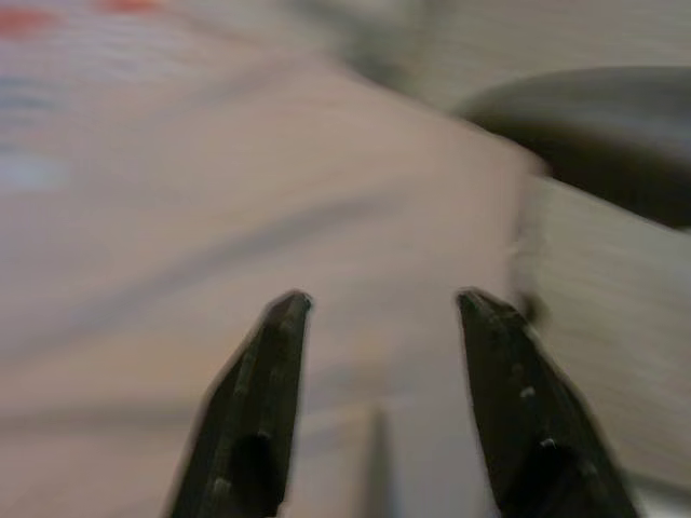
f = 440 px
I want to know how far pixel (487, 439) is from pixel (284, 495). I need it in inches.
1.6in

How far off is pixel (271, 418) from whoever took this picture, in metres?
0.072m

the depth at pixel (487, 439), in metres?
0.088m

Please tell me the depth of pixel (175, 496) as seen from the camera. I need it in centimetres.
6.5cm

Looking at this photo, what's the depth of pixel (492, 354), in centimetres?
8.6cm

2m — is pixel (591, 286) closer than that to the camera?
yes

